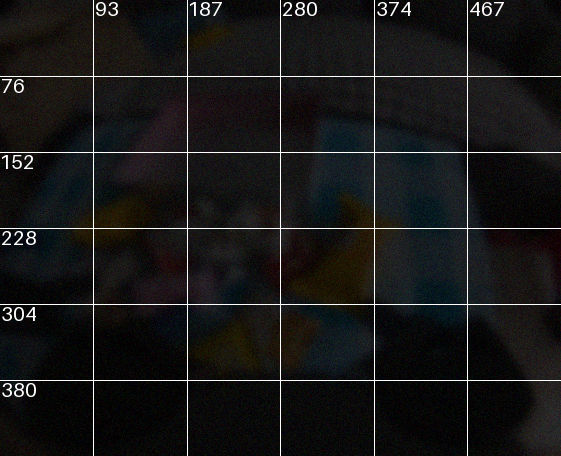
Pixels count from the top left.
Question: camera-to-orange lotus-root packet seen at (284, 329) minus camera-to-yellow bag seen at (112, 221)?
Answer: -3.6 cm

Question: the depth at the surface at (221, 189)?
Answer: 26.3 cm

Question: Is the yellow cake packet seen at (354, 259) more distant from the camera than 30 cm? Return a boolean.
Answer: false

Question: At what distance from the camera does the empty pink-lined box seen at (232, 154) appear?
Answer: 34.7 cm

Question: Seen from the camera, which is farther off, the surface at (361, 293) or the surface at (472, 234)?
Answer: the surface at (472, 234)

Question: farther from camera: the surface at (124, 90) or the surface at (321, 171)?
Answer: the surface at (124, 90)

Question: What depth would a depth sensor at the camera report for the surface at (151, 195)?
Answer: 29.5 cm

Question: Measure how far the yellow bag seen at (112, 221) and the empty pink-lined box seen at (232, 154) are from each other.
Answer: 18.3 cm

